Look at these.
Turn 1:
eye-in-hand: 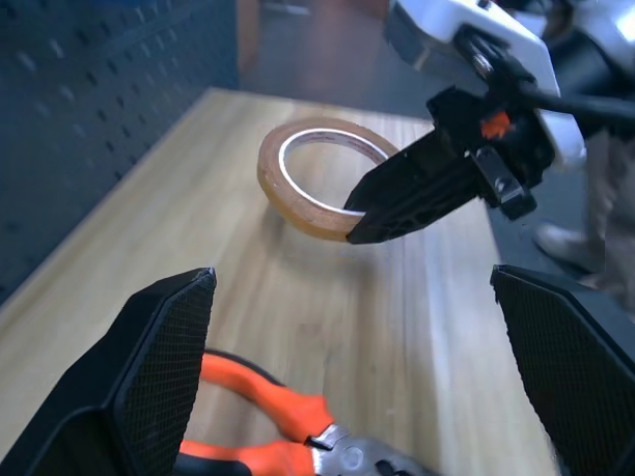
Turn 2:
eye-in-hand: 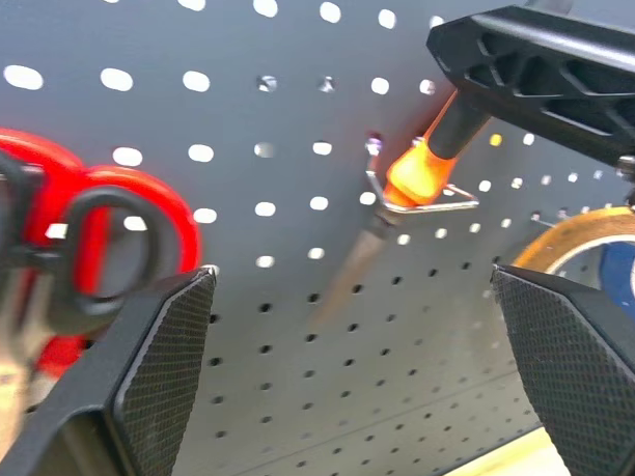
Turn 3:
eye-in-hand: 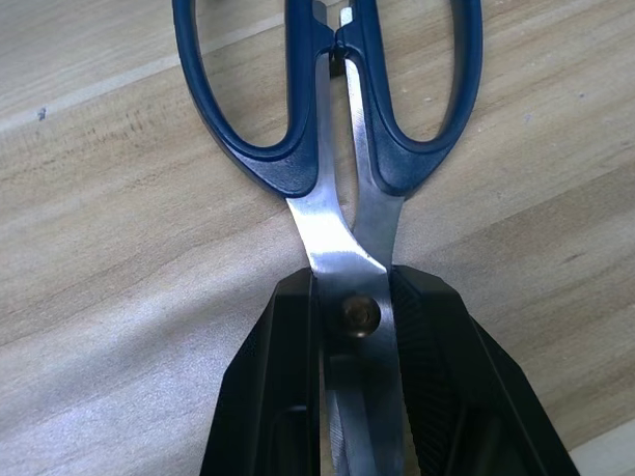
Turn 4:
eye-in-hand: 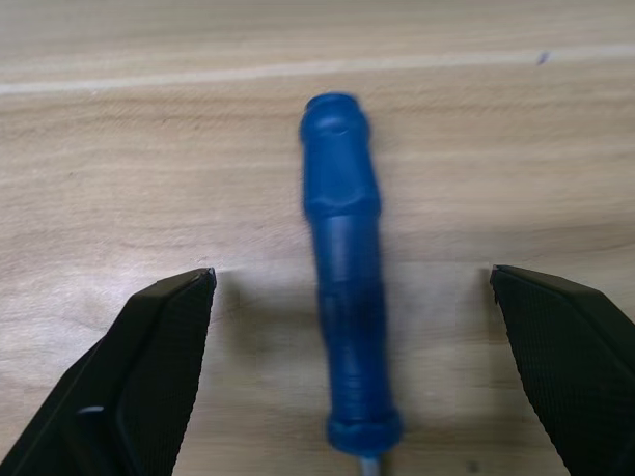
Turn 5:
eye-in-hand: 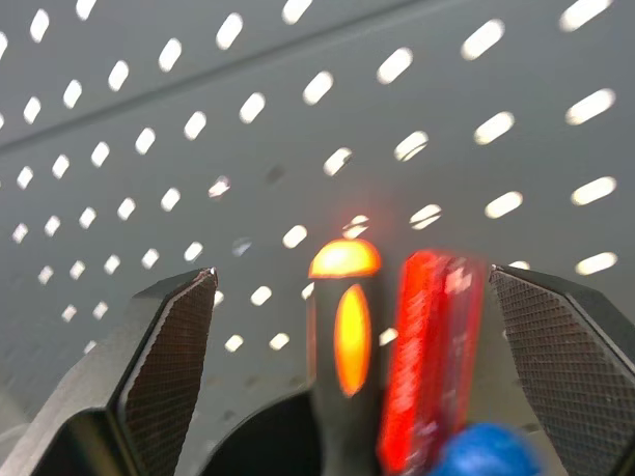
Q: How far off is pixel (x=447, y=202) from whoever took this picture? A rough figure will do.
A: around 5 in
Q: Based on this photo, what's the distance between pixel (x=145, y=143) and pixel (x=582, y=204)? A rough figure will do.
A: around 6 in
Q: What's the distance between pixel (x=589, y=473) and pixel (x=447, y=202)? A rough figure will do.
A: around 4 in
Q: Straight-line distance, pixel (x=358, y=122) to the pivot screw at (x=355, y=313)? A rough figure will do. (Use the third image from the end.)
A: around 2 in
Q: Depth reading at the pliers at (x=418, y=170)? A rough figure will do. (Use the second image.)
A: around 6 in
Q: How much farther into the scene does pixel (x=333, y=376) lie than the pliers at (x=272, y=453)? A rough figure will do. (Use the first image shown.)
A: around 2 in
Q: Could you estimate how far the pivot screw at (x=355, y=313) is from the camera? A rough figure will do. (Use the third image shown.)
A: around 4 in
